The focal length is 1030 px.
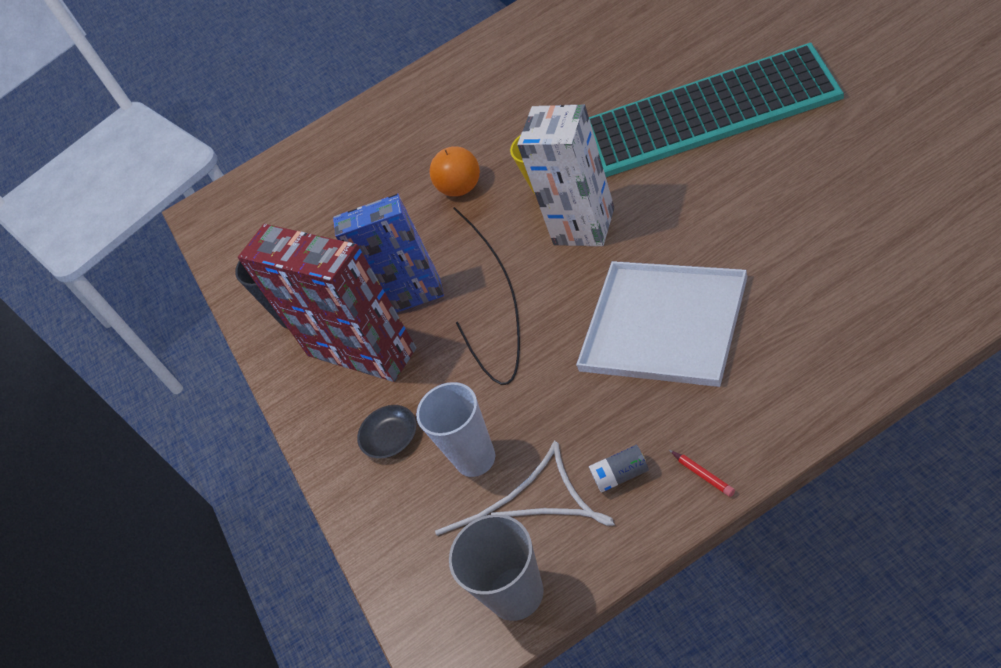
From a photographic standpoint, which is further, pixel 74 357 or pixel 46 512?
pixel 74 357

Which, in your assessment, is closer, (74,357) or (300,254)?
(300,254)

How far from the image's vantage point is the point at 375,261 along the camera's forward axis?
1.383m

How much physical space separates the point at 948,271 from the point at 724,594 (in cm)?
80.8

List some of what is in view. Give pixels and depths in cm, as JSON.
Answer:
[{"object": "box", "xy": [328, 300], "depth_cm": 127.4}, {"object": "cup", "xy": [450, 415], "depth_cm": 124.3}]

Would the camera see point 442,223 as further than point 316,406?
Yes

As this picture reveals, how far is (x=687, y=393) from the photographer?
4.070ft

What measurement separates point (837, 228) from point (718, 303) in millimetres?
188

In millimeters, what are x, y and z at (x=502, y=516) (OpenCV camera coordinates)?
(2, 193, 1092)

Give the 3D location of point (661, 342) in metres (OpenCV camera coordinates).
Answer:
(0.203, 0.011, 1.294)

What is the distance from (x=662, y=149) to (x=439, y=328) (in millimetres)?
418

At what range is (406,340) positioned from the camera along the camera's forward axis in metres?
1.385

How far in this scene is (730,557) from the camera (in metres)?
1.868

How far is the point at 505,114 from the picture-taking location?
1.668m

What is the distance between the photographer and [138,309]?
2.772 m

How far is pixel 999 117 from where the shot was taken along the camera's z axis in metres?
1.368

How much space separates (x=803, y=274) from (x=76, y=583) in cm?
100.0

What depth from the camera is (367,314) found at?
4.262 ft
